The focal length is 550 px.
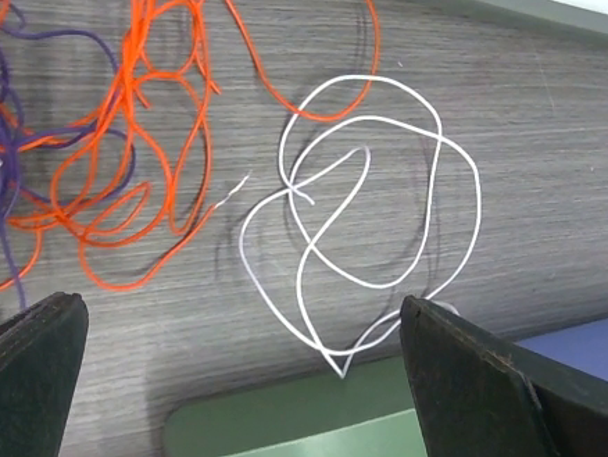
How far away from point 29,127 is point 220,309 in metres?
0.120

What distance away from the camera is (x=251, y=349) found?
274mm

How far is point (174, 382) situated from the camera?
0.259 metres

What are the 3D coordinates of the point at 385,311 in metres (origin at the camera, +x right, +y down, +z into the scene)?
(0.044, 0.046, 0.305)

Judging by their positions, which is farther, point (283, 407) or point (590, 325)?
point (590, 325)

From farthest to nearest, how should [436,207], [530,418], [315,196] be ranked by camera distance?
[436,207] → [315,196] → [530,418]

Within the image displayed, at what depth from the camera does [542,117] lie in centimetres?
33.6

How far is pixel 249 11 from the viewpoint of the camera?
0.256 m

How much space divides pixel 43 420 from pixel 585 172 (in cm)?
34.4

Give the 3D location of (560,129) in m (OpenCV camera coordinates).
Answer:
(0.154, -0.059, 0.343)

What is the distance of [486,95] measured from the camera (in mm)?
318

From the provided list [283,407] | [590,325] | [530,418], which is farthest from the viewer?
[590,325]

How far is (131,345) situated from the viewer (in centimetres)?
24.9

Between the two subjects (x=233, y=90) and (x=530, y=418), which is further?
(x=233, y=90)

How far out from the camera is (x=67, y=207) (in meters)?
0.228

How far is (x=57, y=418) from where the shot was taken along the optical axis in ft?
0.400

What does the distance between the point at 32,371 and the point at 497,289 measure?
28.7 cm

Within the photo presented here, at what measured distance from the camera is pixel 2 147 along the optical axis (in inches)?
7.53

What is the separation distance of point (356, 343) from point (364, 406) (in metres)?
0.054

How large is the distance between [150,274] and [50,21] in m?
0.117

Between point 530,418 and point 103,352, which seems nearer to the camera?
point 530,418

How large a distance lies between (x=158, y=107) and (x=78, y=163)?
1.72 inches

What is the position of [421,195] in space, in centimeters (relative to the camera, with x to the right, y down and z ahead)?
(6.4, -1.8, 30.7)
